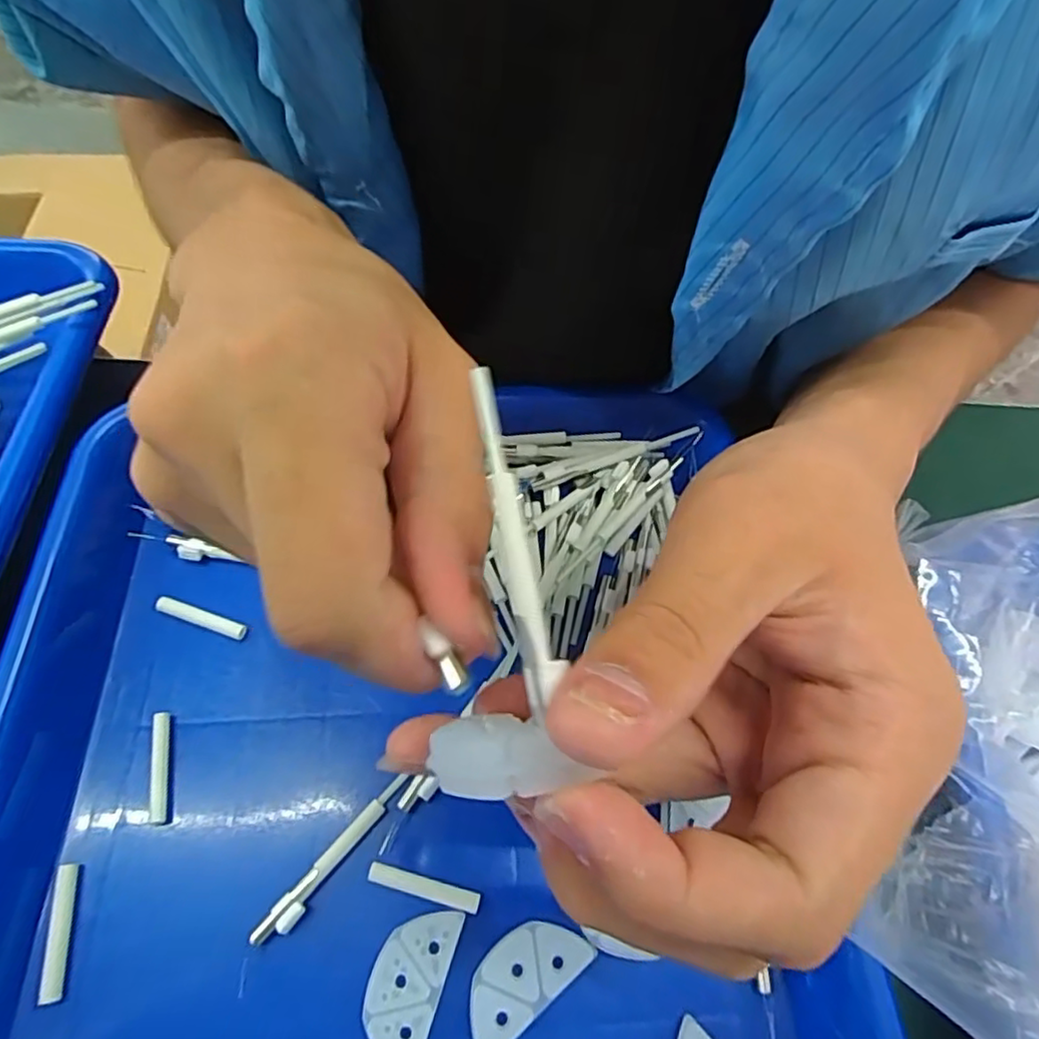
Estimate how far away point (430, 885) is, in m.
0.189
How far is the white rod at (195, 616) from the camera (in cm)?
23.2
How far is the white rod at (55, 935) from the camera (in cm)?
18.4
